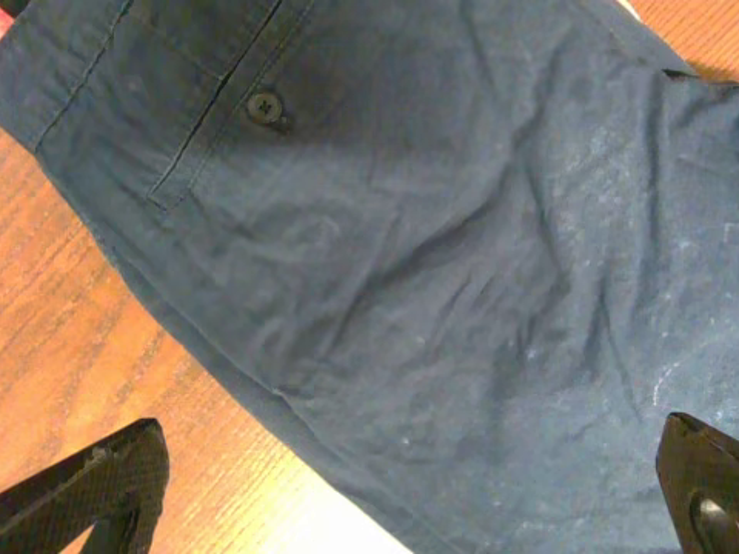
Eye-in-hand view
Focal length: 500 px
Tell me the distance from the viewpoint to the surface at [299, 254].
24.9 centimeters
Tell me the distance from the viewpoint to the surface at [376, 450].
25.2 centimeters
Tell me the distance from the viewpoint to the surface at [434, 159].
24.1 centimeters
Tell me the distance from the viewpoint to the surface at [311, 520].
26.5 centimeters
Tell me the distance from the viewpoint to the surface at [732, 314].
23.9 centimeters
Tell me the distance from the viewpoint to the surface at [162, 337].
26.5 centimeters
